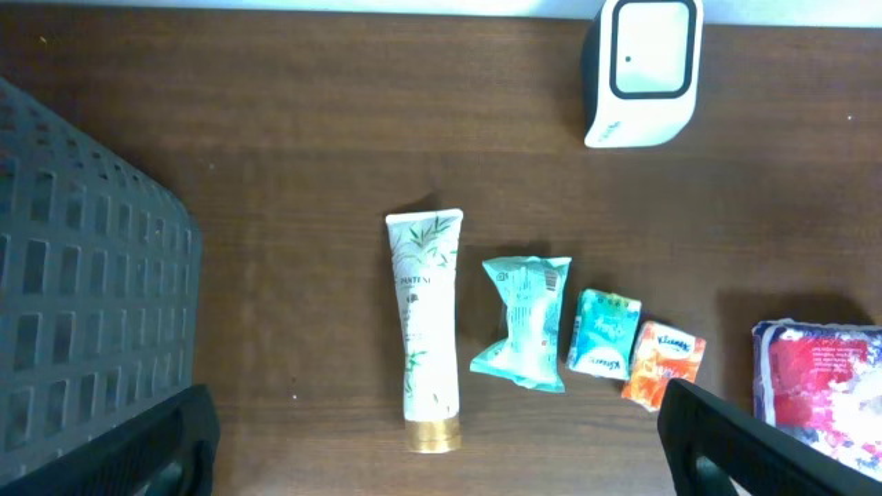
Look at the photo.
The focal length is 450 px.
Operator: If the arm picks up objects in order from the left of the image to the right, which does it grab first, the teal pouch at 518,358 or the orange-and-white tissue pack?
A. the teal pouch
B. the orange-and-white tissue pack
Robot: A
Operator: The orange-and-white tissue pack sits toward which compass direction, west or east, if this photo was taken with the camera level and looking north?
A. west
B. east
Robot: B
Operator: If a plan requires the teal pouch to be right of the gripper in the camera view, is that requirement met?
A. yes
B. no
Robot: A
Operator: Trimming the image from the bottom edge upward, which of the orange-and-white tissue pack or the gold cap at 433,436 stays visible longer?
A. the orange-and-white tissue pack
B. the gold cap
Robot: A
